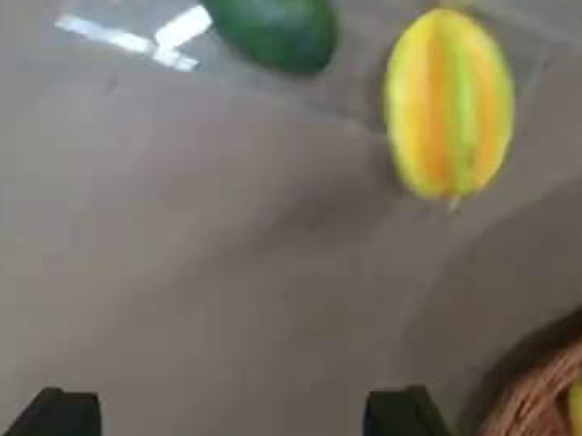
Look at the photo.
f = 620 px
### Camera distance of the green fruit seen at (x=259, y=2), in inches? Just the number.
12.3

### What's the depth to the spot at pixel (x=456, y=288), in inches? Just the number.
17.7

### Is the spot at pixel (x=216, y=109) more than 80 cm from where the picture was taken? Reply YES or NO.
NO

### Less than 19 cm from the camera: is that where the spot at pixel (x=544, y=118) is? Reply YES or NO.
NO

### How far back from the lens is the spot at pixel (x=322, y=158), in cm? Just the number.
41.7

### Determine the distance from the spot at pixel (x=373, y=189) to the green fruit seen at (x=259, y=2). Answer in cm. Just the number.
16.2

